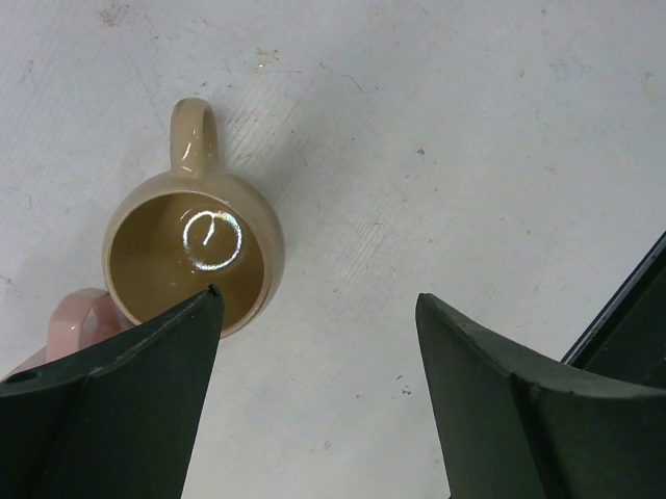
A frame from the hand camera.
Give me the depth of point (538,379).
Around 0.072 m.
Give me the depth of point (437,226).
Around 0.318 m.
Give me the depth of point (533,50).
Around 0.296 m.
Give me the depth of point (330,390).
Around 0.340 m.
